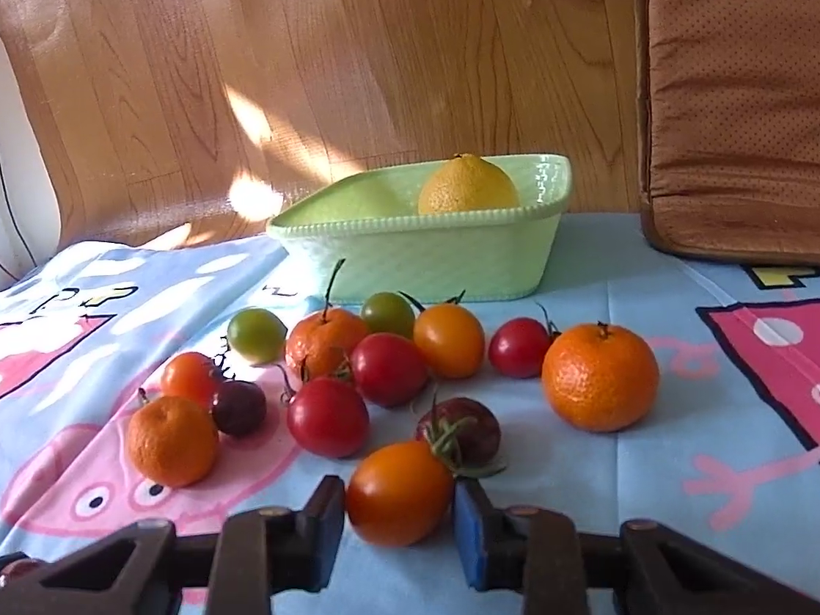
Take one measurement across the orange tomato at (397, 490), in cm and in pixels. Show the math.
True size ≈ 2.7 cm
Edge pixels: (377, 450), (422, 539)
Size in the image = √((422 − 377)² + (539 − 450)²) = 100 px
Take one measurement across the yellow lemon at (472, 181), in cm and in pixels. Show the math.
True size ≈ 5.8 cm
Edge pixels: (422, 186), (510, 179)
Size in the image = √((510 − 422)² + (186 − 179)²) = 88 px
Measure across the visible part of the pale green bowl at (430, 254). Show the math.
True size ≈ 15.2 cm
Edge pixels: (283, 245), (560, 223)
Size in the image = √((560 − 283)² + (245 − 223)²) = 278 px
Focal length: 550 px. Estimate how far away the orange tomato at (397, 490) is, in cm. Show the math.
Depth = focal length × true size ÷ size in the image = 550 × 2.7 ÷ 100 = 14.8 cm
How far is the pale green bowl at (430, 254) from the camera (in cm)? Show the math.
Depth = focal length × true size ÷ size in the image = 550 × 15.2 ÷ 278 = 30.1 cm
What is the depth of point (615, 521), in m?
0.153
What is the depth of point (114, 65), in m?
0.489
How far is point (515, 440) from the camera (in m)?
0.194
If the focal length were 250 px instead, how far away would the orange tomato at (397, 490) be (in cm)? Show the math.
Depth = focal length × true size ÷ size in the image = 250 × 2.7 ÷ 100 = 6.8 cm
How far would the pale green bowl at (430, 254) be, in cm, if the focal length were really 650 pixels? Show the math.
Depth = focal length × true size ÷ size in the image = 650 × 15.2 ÷ 278 = 35.5 cm
